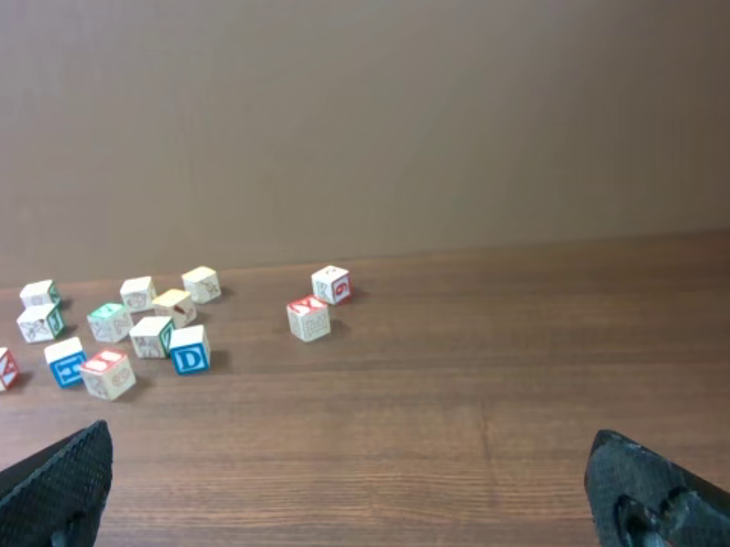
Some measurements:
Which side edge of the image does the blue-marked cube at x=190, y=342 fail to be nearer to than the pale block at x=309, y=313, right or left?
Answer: right
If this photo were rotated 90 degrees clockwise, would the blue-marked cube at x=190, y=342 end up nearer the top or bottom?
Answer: top
